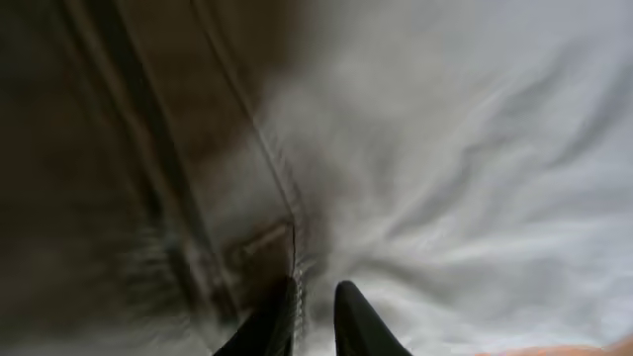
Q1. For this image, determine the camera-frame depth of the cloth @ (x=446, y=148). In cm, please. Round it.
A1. 11 cm

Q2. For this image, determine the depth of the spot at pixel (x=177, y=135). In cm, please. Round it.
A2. 8 cm

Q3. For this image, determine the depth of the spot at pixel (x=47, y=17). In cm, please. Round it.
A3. 7 cm

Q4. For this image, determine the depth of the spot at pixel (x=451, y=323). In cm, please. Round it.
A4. 14 cm

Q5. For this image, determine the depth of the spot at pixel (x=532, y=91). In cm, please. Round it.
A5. 11 cm

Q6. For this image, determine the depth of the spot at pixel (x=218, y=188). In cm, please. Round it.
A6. 9 cm

